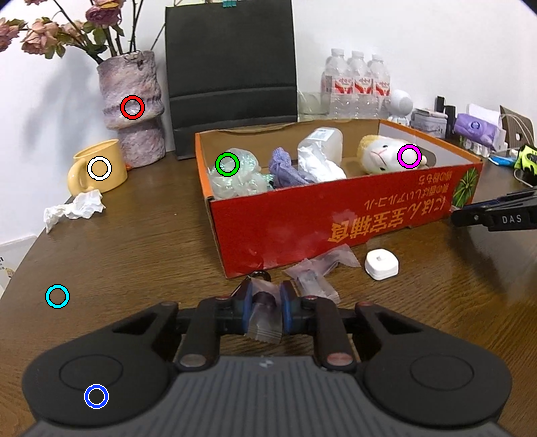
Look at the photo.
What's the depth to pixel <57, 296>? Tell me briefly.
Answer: Somewhere near 6.8 in.
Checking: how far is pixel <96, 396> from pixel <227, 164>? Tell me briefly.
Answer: Estimated: 9.4 in.
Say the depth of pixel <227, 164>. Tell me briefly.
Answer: 9.9 in, roughly.
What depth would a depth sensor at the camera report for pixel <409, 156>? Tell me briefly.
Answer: Estimated at 10.1 in.
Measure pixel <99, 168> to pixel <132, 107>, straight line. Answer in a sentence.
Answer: It comes to 5.4 in.
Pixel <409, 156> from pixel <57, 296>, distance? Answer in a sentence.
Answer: That's roughly 16.2 in.
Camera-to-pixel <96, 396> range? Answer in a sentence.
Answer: It's roughly 1.4 in from the lens.
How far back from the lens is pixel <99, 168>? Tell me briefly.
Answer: 13.7 in.
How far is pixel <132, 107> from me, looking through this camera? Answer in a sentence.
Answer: The depth is 15.2 in.
